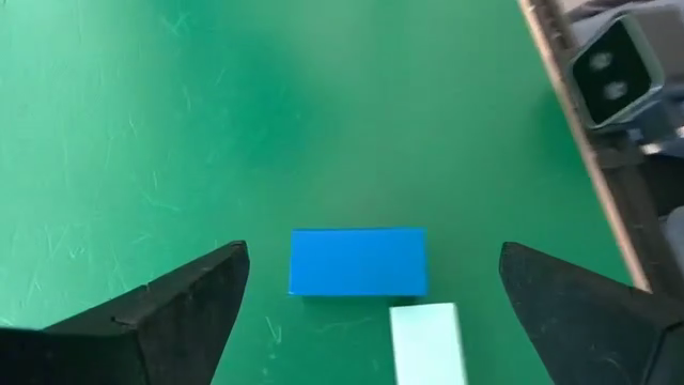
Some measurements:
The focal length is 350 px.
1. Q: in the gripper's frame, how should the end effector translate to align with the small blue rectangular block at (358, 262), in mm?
5 mm left and 20 mm down, roughly.
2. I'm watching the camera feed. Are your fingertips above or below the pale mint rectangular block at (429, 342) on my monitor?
The fingertips appear above the pale mint rectangular block at (429, 342) in the image.
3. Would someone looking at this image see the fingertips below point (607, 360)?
No.
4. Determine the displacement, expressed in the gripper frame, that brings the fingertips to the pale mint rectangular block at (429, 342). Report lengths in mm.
26 mm right, 55 mm down and 22 mm forward in the gripper frame.
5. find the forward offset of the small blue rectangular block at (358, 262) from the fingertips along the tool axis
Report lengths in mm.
Something like 30 mm.
